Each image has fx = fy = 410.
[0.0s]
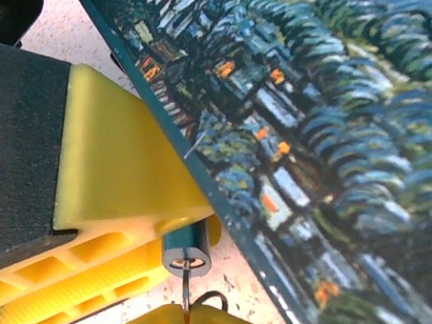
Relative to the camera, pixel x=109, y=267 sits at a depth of 10.3 centimeters.
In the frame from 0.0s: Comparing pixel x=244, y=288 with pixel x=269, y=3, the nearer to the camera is pixel x=269, y=3.
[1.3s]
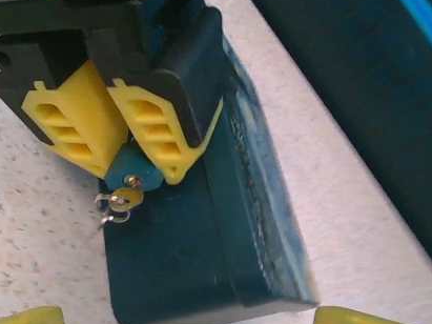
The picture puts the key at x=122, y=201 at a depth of 16.8 centimeters.
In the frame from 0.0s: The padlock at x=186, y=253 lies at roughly 8.9 centimeters from the camera.
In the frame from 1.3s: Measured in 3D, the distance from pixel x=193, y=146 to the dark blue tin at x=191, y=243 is 4.8 centimeters.
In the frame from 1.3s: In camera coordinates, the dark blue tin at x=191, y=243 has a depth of 17.5 centimeters.
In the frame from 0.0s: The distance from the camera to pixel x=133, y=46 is 8.6 centimeters.
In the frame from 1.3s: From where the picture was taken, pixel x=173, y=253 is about 17.9 centimeters away.
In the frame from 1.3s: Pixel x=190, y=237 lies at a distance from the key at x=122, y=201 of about 3.3 centimeters.
